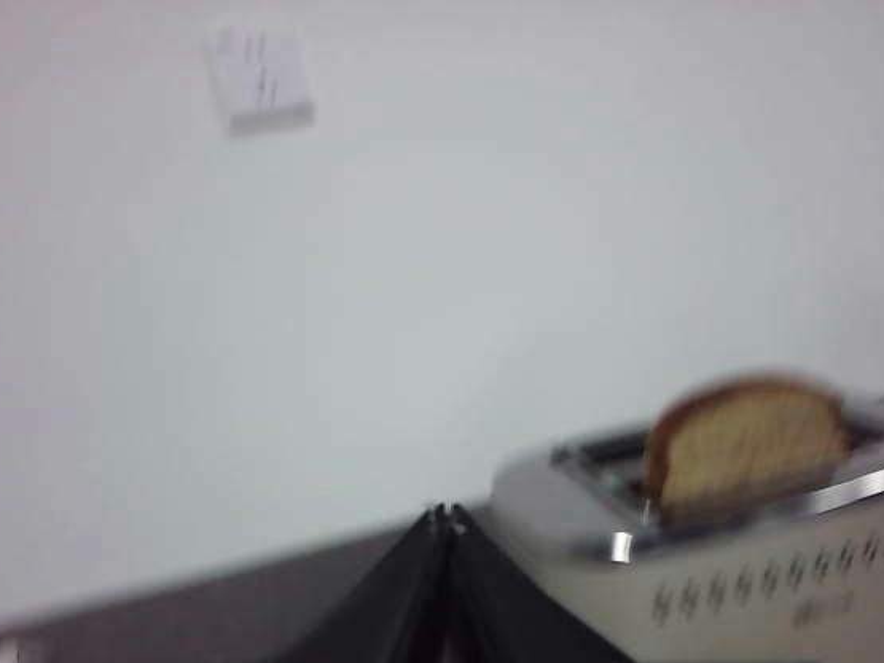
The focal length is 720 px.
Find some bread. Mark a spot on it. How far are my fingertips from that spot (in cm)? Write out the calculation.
Where the fingertips would meet: at (444, 529), depth ≈ 13.3 cm
Bread: at (746, 434), depth ≈ 35.2 cm
Ahead = object depth - fingertip depth = 35.2 - 13.3 = 21.9 cm
Right of the fingertips ≈ 14.6 cm
Down from the fingertips ≈ -0.2 cm
Distance = √(ahead² + right² + down²) = √(21.9² + 14.6² + (-0.2)²) = 26.3 cm
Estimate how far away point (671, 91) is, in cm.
79.9
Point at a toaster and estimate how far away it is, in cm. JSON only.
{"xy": [821, 574], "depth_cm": 34.4}
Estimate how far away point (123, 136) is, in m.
0.72
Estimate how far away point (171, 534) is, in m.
0.80
